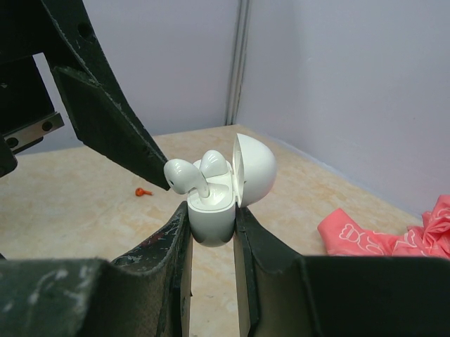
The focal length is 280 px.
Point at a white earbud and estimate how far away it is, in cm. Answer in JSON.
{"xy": [183, 177], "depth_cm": 11.3}
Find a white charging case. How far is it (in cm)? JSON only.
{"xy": [249, 179], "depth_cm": 10.8}
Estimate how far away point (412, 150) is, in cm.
56.1
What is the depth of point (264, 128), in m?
0.91
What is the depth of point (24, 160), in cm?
58.7
